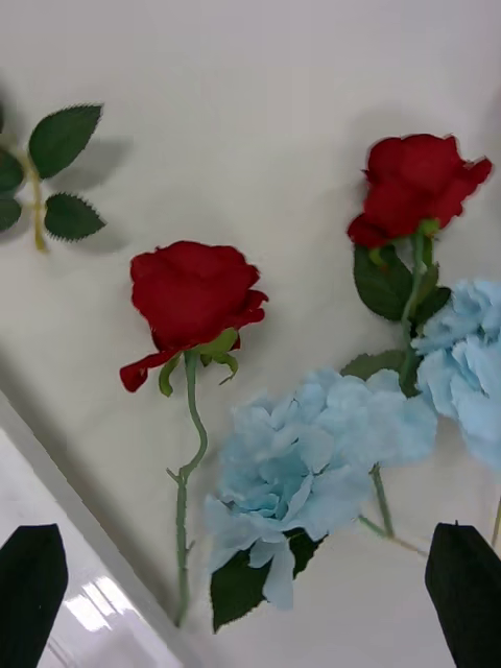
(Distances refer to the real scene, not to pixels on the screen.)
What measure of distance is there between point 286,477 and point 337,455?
0.033 meters

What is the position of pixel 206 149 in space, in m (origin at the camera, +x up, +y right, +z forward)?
(0.129, -0.029, 0.284)

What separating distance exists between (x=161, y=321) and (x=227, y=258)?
52mm

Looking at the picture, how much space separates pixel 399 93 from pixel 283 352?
0.219m

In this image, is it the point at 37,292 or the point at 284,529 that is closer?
the point at 284,529

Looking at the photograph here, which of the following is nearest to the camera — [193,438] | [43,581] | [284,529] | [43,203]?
[43,581]

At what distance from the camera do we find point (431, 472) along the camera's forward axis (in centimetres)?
34.9

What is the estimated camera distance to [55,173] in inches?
9.75

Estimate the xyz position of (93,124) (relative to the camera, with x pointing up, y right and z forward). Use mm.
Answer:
(120, -88, 232)

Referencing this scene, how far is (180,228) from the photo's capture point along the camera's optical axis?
0.284 m

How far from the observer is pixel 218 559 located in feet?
0.831

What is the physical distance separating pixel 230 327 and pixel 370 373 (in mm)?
131

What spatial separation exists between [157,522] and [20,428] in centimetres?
12.1

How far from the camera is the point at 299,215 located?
0.995 ft

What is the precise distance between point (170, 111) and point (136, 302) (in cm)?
14.2

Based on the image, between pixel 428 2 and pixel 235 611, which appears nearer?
pixel 235 611

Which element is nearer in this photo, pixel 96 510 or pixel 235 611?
pixel 235 611

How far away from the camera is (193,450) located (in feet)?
0.984

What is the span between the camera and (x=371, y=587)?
1.132 feet

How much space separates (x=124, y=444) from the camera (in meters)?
0.288

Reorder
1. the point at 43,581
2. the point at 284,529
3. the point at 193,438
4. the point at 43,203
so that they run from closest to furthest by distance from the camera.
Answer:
the point at 43,581 → the point at 284,529 → the point at 43,203 → the point at 193,438

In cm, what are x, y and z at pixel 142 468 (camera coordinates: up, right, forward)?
(-9.6, -7.6, 29.3)

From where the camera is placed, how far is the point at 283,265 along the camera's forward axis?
30.4 centimetres
